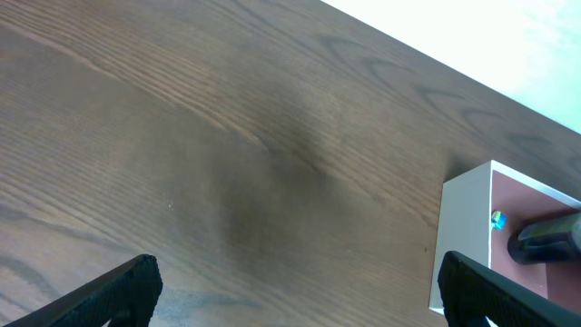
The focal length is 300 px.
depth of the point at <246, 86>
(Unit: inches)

~17.3 in.

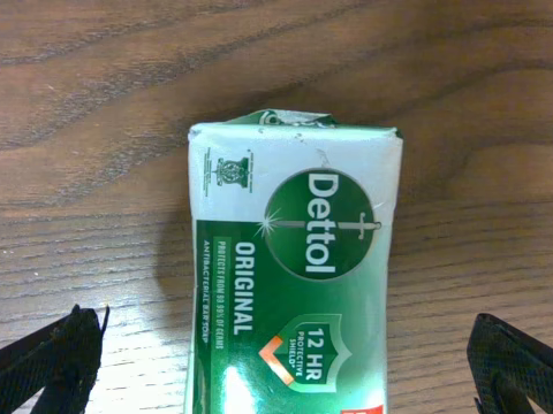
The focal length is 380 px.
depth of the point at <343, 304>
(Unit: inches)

~3.6 in.

